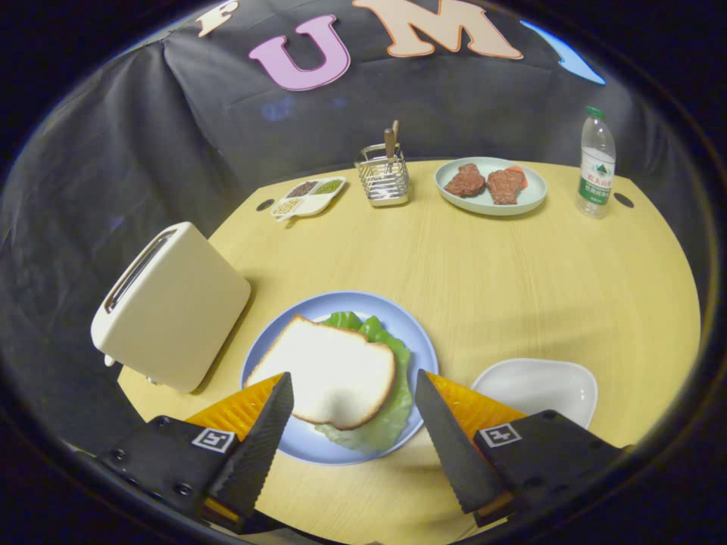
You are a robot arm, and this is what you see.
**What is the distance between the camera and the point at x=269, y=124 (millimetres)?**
608

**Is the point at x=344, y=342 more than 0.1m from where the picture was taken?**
Yes.

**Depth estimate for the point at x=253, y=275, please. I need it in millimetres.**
406

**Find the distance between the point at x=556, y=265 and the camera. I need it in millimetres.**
261

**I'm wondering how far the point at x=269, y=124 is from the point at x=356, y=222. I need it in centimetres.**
54.7

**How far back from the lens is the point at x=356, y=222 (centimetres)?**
43.2

